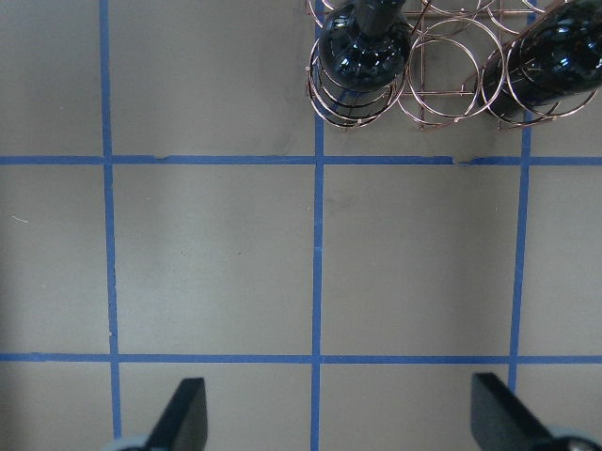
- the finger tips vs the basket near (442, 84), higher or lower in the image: lower
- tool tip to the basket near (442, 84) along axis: 36 cm
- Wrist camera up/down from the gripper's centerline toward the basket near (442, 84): up
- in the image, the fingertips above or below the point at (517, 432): above
